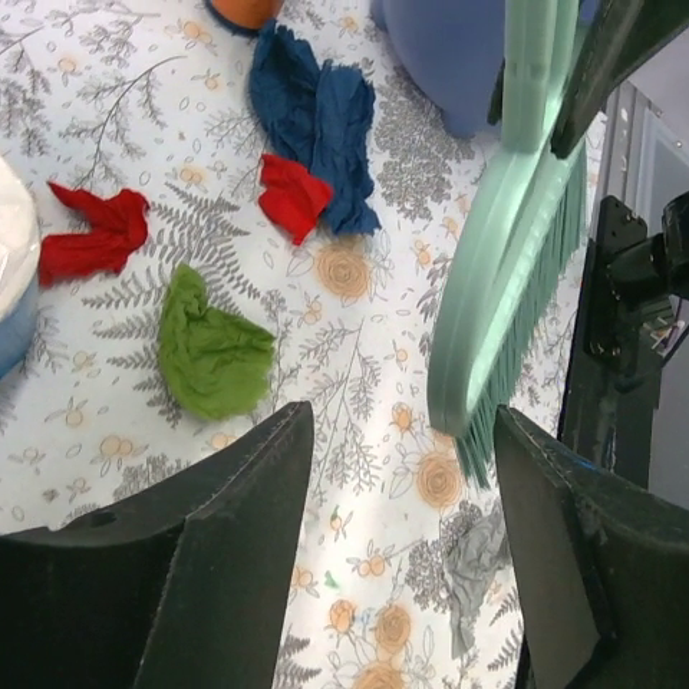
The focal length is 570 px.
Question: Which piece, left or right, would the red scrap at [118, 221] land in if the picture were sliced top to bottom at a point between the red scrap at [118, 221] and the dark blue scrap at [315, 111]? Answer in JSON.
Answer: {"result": "left"}

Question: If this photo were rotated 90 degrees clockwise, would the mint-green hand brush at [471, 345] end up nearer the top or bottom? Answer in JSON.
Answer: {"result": "bottom"}

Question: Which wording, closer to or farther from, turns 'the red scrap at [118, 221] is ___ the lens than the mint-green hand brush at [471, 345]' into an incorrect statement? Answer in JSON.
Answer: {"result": "closer to"}

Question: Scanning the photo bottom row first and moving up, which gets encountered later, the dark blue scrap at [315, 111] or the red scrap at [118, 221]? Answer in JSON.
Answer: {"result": "the dark blue scrap"}

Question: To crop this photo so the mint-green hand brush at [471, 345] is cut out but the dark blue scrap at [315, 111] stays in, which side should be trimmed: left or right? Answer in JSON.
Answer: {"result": "right"}

